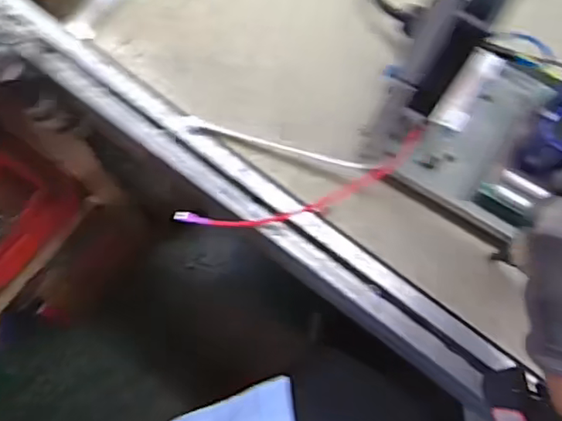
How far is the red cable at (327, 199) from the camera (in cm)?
51.1
